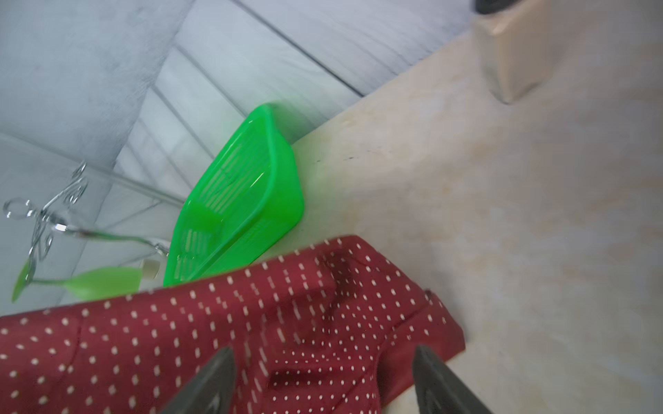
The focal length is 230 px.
fingertips to the fabric located at x=321, y=316 along approach axis: 63 millimeters
TCP lateral offset to the fabric located at x=321, y=316: 5 millimeters to the left
